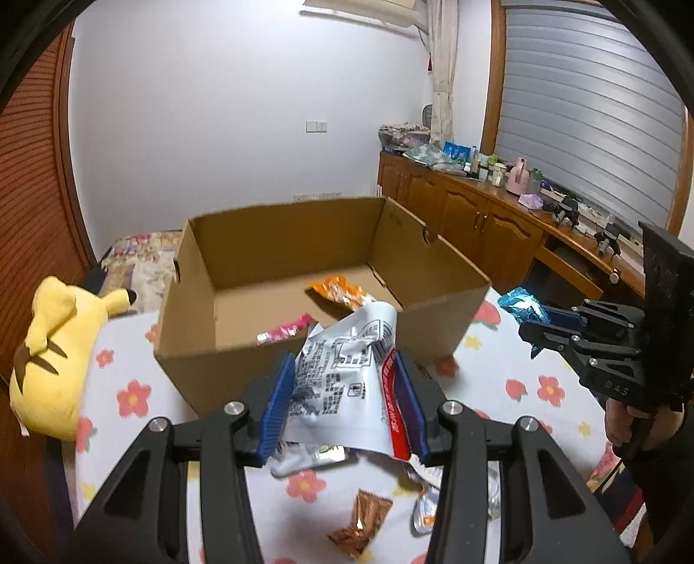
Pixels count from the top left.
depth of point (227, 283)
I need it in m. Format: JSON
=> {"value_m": 0.386}
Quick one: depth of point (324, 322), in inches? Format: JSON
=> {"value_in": 13.9}
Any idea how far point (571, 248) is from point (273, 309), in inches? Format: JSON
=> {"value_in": 55.4}
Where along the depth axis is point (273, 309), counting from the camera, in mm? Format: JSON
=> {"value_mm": 365}
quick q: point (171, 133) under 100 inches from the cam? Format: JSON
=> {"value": true}
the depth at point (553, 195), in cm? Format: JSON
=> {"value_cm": 115.0}
